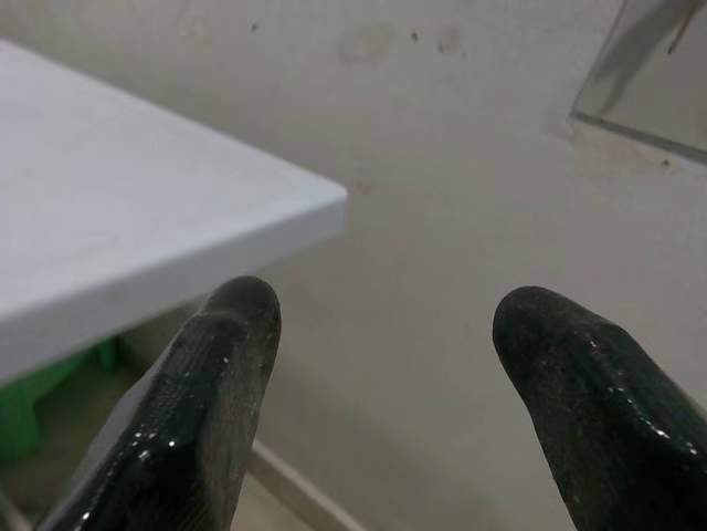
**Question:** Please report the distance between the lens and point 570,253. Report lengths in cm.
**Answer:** 49 cm

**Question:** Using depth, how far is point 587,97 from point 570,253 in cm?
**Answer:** 16 cm

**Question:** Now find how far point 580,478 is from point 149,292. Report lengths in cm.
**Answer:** 32 cm

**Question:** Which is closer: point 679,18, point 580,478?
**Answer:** point 580,478

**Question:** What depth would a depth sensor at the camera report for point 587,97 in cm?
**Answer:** 43 cm

